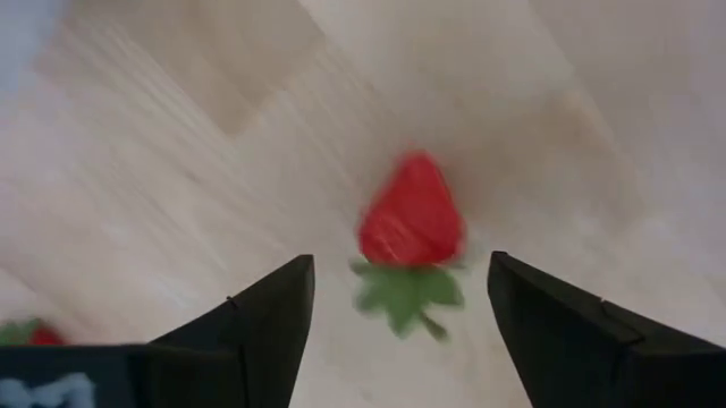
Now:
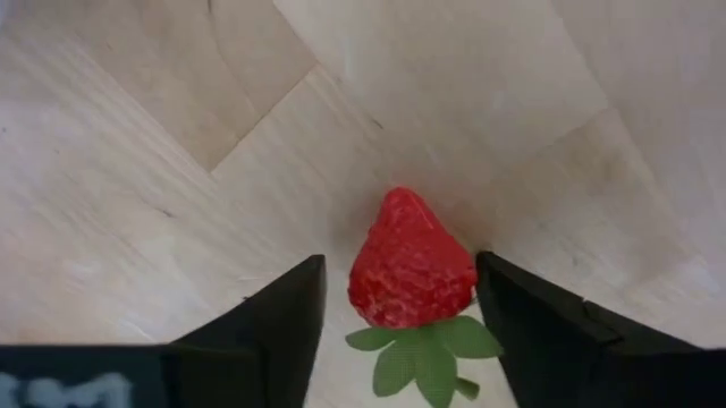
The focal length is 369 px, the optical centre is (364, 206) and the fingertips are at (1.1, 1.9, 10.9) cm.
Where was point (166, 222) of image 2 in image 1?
[192, 187]
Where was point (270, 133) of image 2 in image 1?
[285, 103]
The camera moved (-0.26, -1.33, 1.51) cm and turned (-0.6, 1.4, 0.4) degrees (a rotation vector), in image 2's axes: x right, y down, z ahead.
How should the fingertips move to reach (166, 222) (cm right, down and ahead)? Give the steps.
Same point in image 1: (192, 187)
Lens distortion: small
Without the rotation = (192, 187) rotated by (0.6, -1.4, -0.4) degrees = (181, 184)
Disparity in y = 184 − 222 = -38 px
Pixels from centre = 184 − 206 = -22 px
Depth = (focal length × move down − pixels from centre × move ahead) / disparity = (369 × (-1.33) − (-22) × 1.51) / (-38) = (-490.77 − (-33.22)) / (-38) = -457.55 / (-38) = 12.0 cm
Right of the camera = (x − centre x) × depth / focal length = (166 − 364) × 12.0 / 369 = -6.4 cm
Down from the camera = (y − centre y) × depth / focal length = (222 − 206) × 12.0 / 369 = 0.5 cm
Offset = (right, down, depth) − fingertips = (-6.4, 0.5, 12.0) − (1.1, 1.9, 10.9) = (-7.5, -1.4, 1.1) cm
Between the fingers? no
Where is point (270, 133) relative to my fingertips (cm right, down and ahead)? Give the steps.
Same point in image 1: (285, 103)
Lens distortion: small
Without the rotation = (285, 103) rotated by (0.6, -1.4, -0.4) degrees = (275, 99)
Disparity in y = 99 − 133 = -34 px
Pixels from centre = 99 − 206 = -107 px
Depth = (focal length × move down − pixels from centre × move ahead) / disparity = (369 × (-1.33) − (-107) × 1.51) / (-34) = (-490.77 − (-161.57)) / (-34) = -329.2 / (-34) = 9.7 cm
Right of the camera = (x − centre x) × depth / focal length = (270 − 364) × 9.7 / 369 = -2.5 cm
Down from the camera = (y − centre y) × depth / focal length = (133 − 206) × 9.7 / 369 = -1.9 cm
Offset = (right, down, depth) − fingertips = (-2.5, -1.9, 9.7) − (1.1, 1.9, 10.9) = (-3.6, -3.8, -1.2) cm
Between the fingers? no
